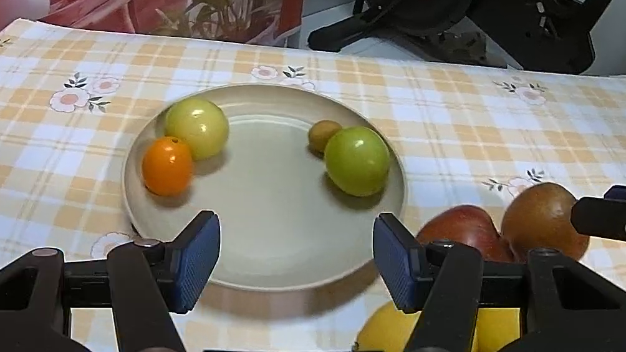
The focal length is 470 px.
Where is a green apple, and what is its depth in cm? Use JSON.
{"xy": [358, 160], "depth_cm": 31.7}
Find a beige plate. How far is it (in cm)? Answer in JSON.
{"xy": [267, 251], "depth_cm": 29.1}
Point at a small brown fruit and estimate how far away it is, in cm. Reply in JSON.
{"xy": [323, 136], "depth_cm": 35.6}
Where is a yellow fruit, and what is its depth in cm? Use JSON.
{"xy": [392, 329], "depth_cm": 20.8}
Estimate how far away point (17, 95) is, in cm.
39.4
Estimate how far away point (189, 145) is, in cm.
32.2
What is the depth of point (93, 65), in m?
0.448
